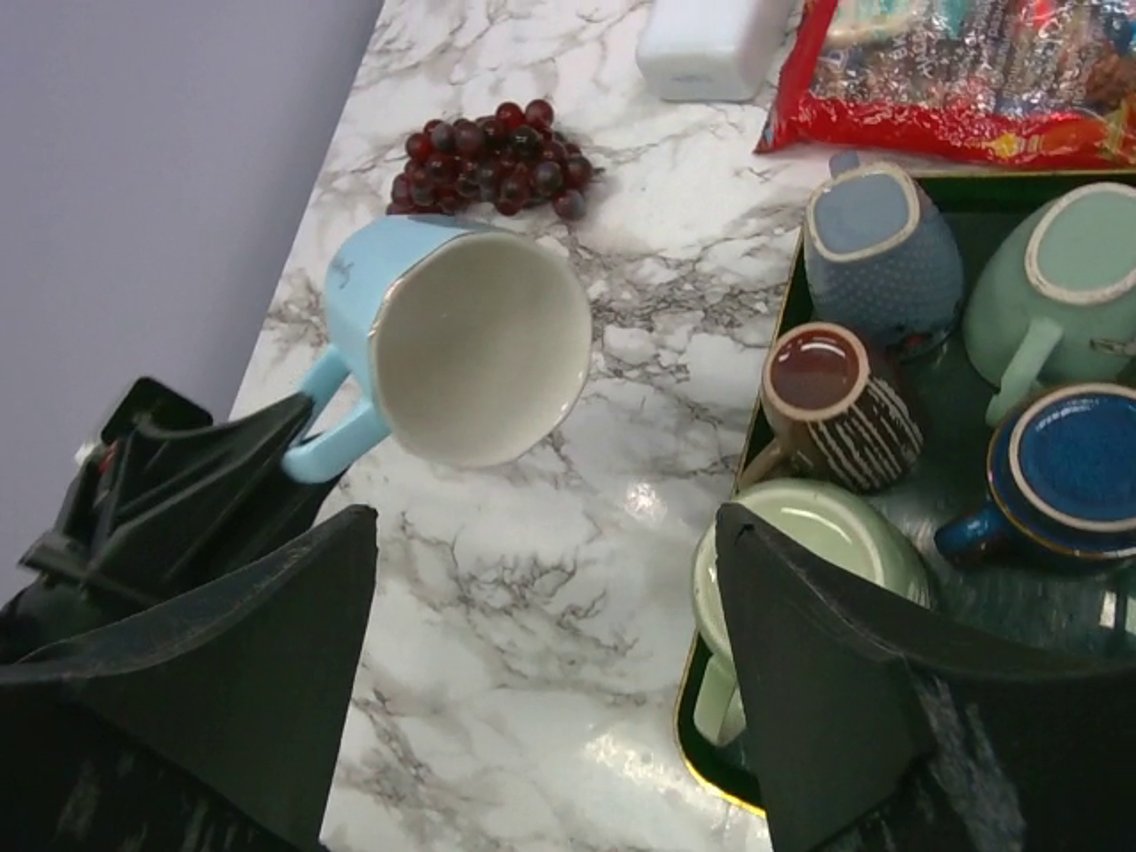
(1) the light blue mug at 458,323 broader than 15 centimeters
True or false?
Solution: false
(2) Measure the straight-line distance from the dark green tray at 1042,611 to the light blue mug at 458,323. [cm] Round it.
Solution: roughly 27 centimeters
